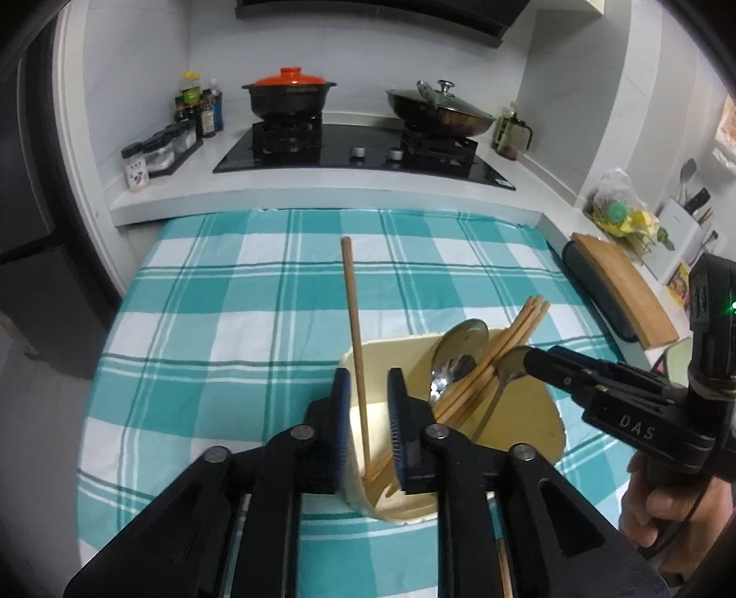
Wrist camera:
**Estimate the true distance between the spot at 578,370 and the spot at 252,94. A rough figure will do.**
80 centimeters

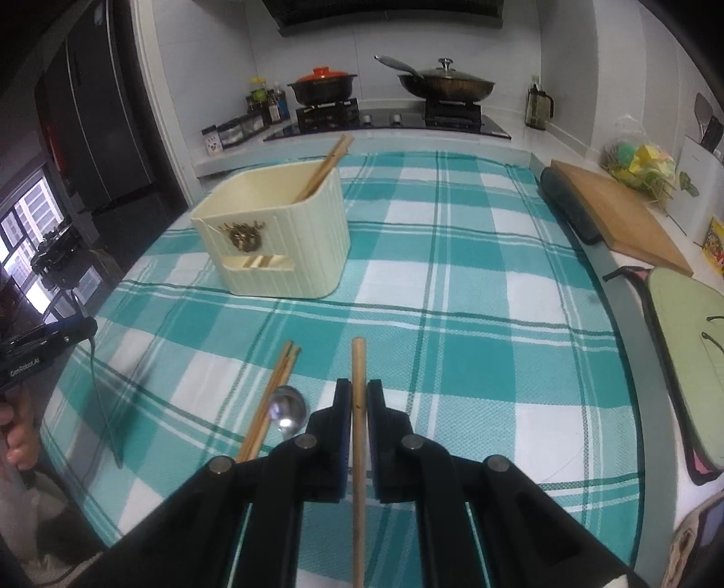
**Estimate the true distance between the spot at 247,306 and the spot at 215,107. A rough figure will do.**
95 centimeters

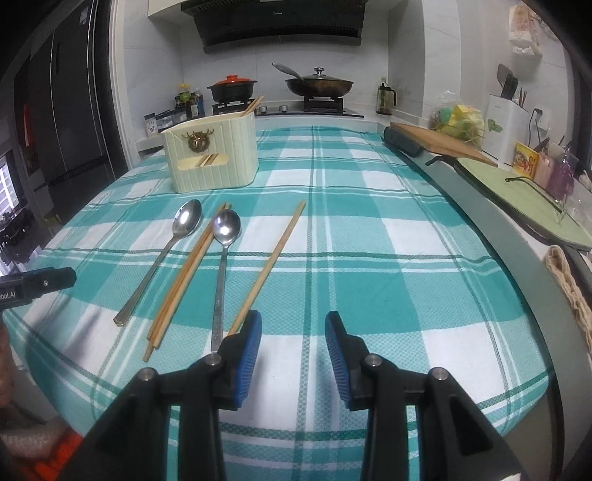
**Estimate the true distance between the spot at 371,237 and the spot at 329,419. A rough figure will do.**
20 centimeters

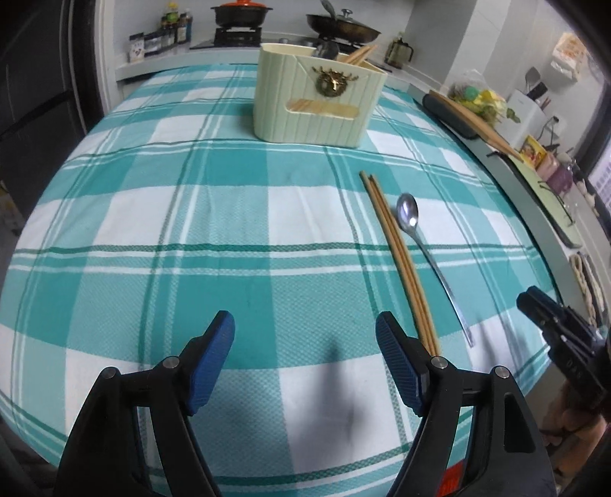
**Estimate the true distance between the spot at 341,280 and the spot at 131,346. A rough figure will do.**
17 centimeters

